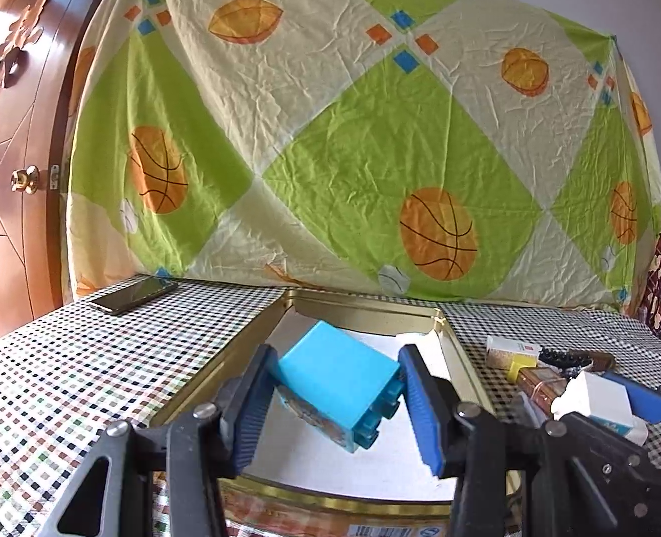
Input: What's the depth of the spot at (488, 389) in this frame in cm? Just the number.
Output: 26.8
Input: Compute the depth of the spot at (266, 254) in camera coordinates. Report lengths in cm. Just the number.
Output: 52.3
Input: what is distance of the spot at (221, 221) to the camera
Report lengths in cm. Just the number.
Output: 50.1
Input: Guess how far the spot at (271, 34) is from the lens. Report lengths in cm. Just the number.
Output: 41.5
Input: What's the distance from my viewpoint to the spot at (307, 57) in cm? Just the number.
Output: 42.8
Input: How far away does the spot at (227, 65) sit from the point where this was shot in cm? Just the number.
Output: 42.3
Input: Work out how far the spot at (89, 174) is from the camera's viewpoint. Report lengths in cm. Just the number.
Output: 44.7
